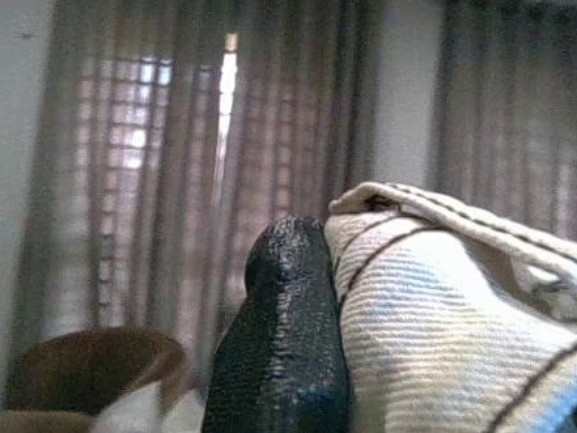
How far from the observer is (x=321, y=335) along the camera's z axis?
0.215 feet

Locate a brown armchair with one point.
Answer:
[66, 407]

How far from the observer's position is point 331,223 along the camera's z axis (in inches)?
3.66

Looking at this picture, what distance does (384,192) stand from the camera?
0.310 ft

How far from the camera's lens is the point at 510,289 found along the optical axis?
0.235 feet

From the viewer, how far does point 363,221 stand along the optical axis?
0.283ft

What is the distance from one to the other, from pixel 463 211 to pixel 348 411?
0.038 meters

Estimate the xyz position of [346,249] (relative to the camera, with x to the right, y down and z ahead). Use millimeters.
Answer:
(9, 5, 81)

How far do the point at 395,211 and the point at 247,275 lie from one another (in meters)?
0.027

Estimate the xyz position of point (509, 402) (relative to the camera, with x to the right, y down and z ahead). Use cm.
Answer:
(2.3, 2.0, 5.7)

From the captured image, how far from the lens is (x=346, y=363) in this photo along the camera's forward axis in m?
0.065

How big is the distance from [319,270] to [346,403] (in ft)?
0.069

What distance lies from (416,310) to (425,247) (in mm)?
12

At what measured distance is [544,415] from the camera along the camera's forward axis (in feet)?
0.183

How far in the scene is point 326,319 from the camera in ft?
0.224
